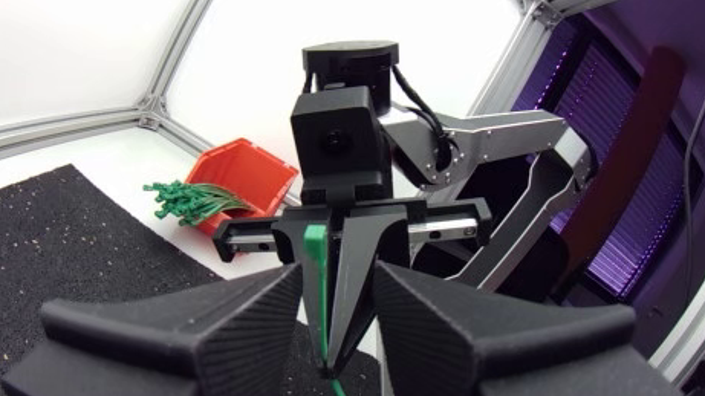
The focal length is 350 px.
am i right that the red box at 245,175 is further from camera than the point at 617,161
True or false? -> False
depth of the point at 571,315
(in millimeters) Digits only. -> 45
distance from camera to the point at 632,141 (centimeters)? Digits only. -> 180.7
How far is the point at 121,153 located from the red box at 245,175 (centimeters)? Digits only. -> 27.0
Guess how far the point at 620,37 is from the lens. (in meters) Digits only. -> 1.885
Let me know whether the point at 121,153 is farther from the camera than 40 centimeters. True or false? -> True
